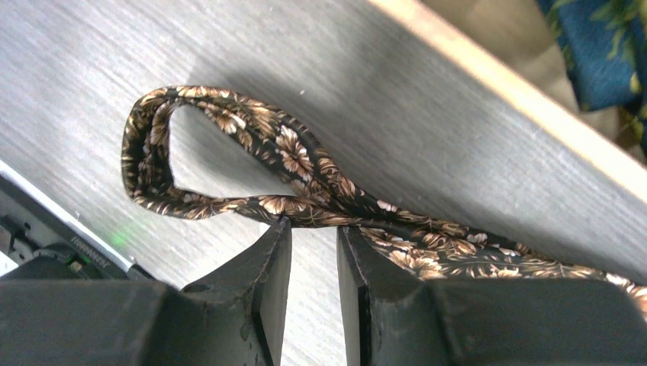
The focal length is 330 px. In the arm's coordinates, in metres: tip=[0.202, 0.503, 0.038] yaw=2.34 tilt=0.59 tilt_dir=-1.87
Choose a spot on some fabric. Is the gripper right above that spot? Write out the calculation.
Fabric: at (439, 248)
Going straight down, the gripper lands at: (313, 226)
Offset right in the image: about 0.055 m
Offset up in the image: about -0.008 m
Image right, in the arm's axes = (cos(yaw), sin(yaw)) = (cos(2.34), sin(2.34)) = (-0.696, 0.718)
Image up, in the arm's axes = (-sin(yaw), cos(yaw)) = (-0.718, -0.696)
Move = offset right * image right + offset up * image up = 0.055 * (-0.696, 0.718) + (-0.008) * (-0.718, -0.696) = (-0.033, 0.045) m
New position = tip + move = (0.202, 0.503) + (-0.033, 0.045) = (0.169, 0.548) m
Distance to move = sqrt((-0.033)^2 + 0.045^2) = 0.056 m
Lined up (within 0.02 m)? 0.056 >= 0.02, so no
